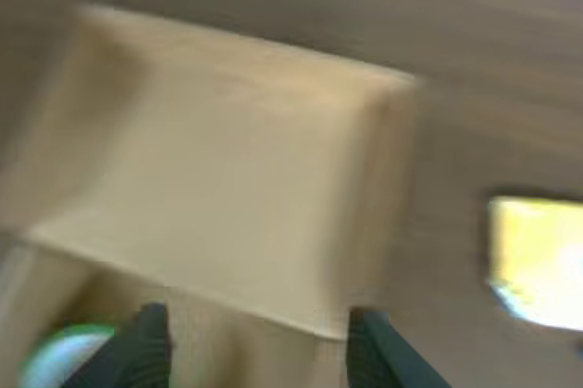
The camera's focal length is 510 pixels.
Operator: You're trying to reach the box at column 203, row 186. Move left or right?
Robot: Left, that's it.
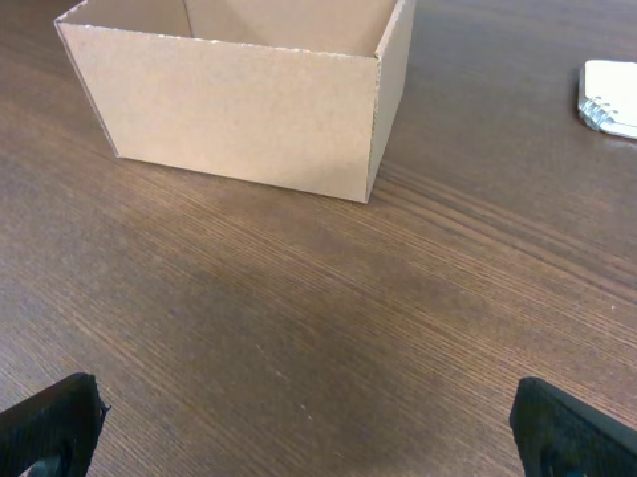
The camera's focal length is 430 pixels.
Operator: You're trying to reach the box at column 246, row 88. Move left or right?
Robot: Left, that's it.
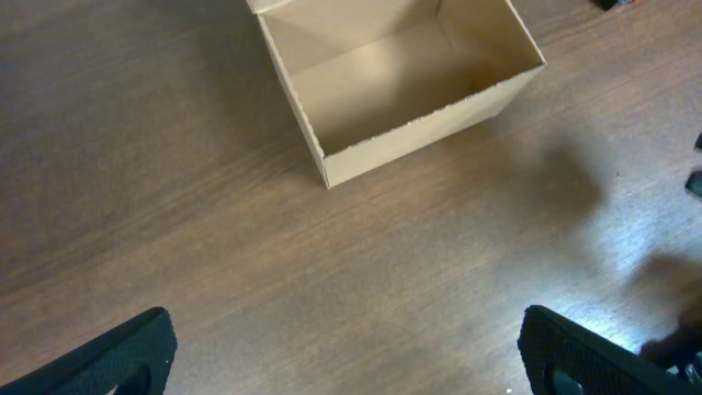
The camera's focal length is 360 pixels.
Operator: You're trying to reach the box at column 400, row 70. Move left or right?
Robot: Right, that's it.
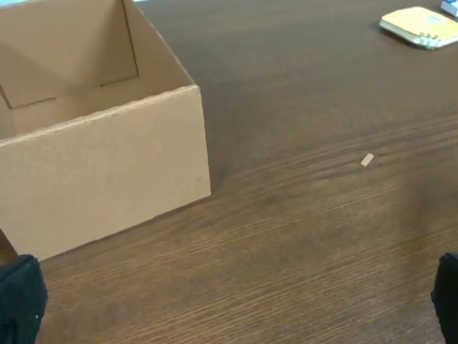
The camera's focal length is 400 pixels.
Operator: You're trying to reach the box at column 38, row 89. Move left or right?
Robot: Left, that's it.
